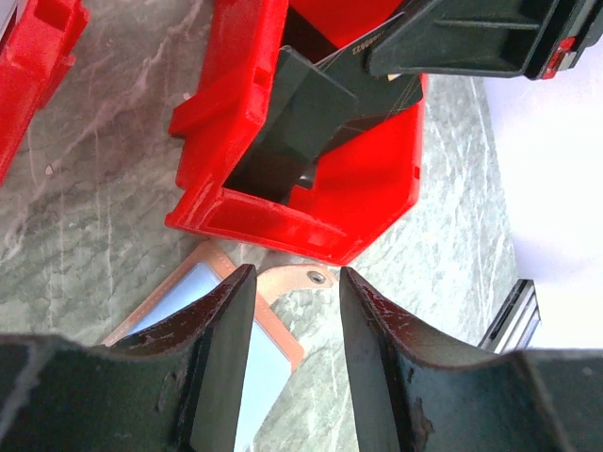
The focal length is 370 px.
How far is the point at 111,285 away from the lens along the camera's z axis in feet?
0.565

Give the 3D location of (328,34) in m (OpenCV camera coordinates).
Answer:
(0.020, -0.140, 0.264)

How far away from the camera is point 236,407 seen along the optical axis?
0.106 metres

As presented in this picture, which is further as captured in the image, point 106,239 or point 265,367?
point 265,367

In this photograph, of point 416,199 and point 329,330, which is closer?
point 416,199

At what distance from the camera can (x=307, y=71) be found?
0.169m

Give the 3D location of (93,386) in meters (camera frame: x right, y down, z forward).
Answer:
(-0.023, 0.018, 0.041)

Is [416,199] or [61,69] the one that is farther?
[416,199]

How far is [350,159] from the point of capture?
0.242 metres

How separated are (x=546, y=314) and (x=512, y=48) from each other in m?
0.584

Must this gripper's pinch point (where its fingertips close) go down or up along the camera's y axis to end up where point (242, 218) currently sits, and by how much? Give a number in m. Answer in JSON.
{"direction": "up", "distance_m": 0.023}

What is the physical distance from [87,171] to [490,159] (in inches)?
19.18

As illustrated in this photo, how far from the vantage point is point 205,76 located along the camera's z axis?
196 millimetres

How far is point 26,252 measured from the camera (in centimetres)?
15.1

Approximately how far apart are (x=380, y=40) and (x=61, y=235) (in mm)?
170

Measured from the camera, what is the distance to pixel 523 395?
31mm

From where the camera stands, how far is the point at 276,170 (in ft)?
0.682

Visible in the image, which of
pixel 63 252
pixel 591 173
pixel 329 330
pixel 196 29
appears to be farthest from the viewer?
pixel 591 173

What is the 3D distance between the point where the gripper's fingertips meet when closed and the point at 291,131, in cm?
8.0

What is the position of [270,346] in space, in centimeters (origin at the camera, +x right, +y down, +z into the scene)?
(-1.8, 7.1, 22.1)

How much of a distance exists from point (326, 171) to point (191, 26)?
0.119 meters

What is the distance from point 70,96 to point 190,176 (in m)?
0.063

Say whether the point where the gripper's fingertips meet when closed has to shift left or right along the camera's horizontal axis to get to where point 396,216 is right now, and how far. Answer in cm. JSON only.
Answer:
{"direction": "right", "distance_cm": 5.3}

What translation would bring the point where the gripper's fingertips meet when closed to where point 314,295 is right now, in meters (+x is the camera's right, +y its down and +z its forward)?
(0.008, 0.029, 0.113)

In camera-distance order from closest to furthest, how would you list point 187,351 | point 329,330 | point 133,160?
1. point 187,351
2. point 133,160
3. point 329,330

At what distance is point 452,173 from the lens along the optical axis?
1.365ft

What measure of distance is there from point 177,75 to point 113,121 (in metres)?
0.045
